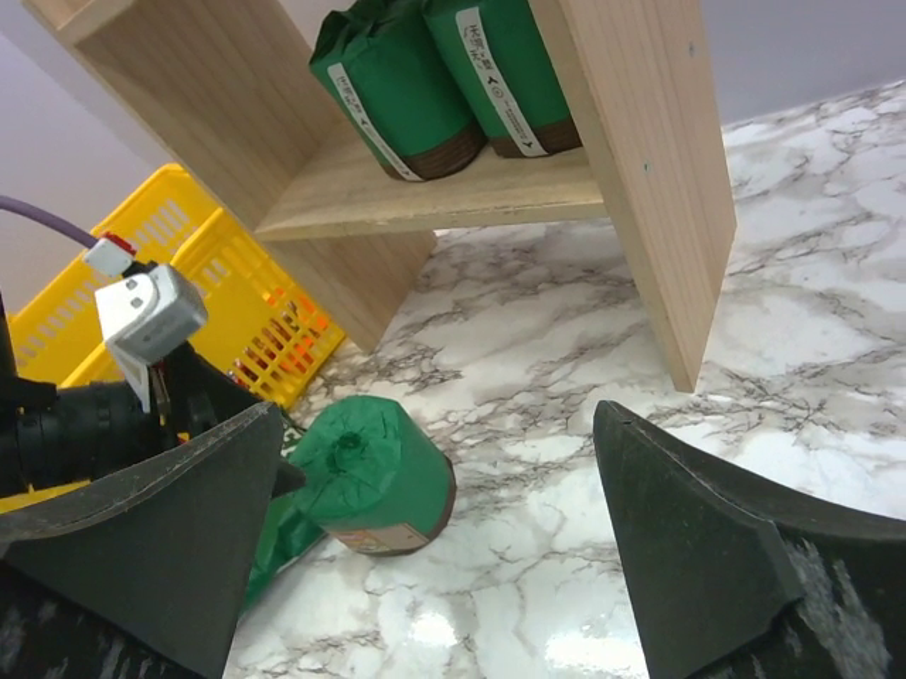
Any idea how wide the green roll at (x=378, y=491) is? Roughly is fine. Use a full sentence. In reality, the green roll at (x=378, y=491) is 146 millimeters wide.
The green roll at (x=378, y=491) and the shelf leg at (x=630, y=57): distance? Roughly is fine. Use a full sentence. The distance from the green roll at (x=378, y=491) to the shelf leg at (x=630, y=57) is 334 millimeters.
Which is the far one, the green roll at (x=378, y=491) or the dark green package at (x=489, y=41)? Use a full sentence. As for the green roll at (x=378, y=491) and the dark green package at (x=489, y=41), the farther away is the green roll.
What's the distance from my viewpoint to the shelf leg at (x=630, y=57)? Roughly is fine. Use a full sentence. In camera coordinates, the shelf leg at (x=630, y=57) has a depth of 307 millimeters.
